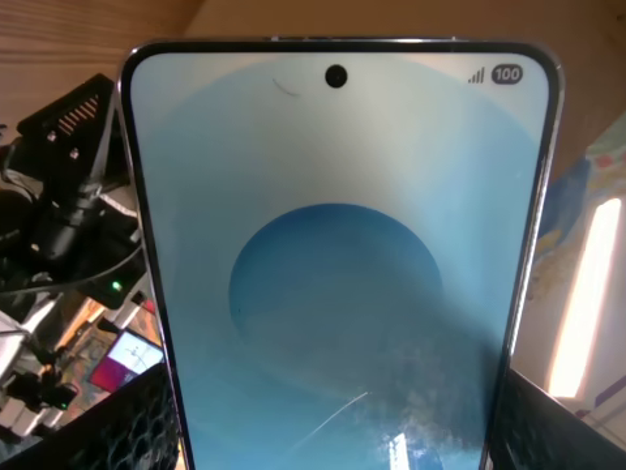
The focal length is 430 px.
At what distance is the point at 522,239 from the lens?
75mm

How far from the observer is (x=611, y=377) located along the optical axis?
2.418 metres

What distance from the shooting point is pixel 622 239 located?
8.171ft

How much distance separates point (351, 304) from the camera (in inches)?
3.25

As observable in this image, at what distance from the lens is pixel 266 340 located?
0.086 m

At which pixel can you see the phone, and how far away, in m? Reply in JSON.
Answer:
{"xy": [335, 263], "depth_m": 0.080}

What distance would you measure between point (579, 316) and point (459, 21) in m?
2.214

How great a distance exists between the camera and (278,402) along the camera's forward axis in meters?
0.092

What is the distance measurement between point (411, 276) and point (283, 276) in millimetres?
24

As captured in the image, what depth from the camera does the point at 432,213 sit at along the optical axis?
0.075m

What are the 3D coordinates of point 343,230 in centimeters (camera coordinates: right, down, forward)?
(0.6, -0.1, 7.7)

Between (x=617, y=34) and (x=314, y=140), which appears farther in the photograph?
(x=617, y=34)

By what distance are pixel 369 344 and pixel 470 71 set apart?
5.4cm

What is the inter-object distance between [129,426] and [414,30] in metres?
0.856

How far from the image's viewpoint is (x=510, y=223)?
0.243 feet

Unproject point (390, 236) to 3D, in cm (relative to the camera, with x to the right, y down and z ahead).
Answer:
(1.4, 0.0, 7.7)

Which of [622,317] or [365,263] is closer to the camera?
[365,263]

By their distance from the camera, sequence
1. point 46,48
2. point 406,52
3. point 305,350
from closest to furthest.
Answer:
point 406,52 < point 305,350 < point 46,48
